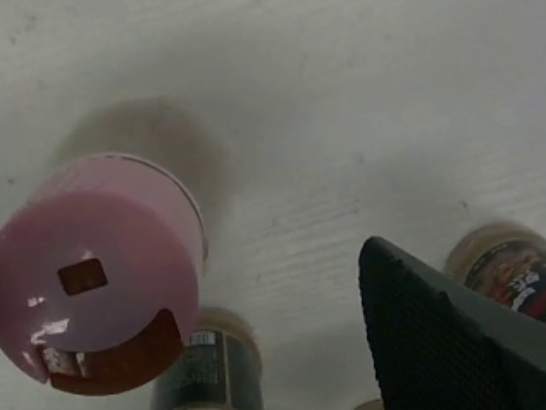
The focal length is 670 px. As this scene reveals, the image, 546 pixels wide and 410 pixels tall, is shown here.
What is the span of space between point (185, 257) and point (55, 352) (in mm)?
34

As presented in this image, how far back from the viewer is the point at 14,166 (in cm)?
23.5

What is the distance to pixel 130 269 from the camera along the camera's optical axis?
0.135m

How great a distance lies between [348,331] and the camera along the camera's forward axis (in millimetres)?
260

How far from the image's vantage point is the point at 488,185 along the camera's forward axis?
25.0 cm

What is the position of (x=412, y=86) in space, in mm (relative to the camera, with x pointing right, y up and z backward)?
(48, 41, -239)

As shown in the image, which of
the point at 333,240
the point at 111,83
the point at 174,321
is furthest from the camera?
the point at 333,240

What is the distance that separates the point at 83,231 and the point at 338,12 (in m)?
0.135

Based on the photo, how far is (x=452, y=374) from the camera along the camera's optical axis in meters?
0.105

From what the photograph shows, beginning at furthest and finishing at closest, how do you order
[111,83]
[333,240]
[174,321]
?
[333,240], [111,83], [174,321]

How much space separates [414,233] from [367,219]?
1.8 cm

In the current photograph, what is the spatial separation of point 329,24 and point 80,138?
0.096 metres

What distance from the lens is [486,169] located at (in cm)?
24.9

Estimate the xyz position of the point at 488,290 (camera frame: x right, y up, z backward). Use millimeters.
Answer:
(68, -27, -226)

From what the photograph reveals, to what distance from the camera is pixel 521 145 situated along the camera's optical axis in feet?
0.812

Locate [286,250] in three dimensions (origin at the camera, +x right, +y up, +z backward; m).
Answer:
(0.004, -0.017, -0.251)

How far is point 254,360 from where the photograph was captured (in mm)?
246

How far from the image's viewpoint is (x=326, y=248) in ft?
0.826

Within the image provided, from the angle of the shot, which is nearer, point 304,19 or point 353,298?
point 304,19

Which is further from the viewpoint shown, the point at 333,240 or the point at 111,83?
the point at 333,240

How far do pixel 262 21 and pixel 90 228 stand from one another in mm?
123

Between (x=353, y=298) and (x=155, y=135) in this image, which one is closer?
(x=155, y=135)

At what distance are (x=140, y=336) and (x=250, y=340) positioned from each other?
12.2cm
